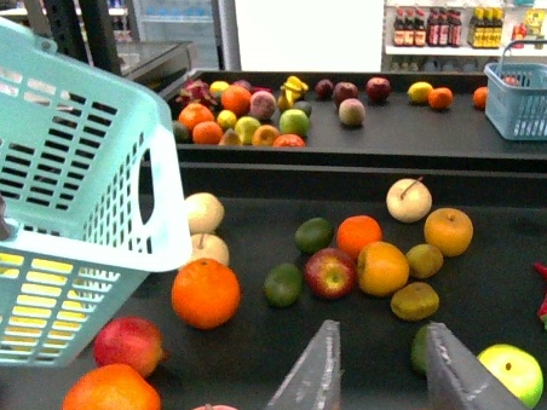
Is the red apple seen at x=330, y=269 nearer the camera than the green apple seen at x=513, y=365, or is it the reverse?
green apple
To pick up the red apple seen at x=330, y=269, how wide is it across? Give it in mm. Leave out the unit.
81
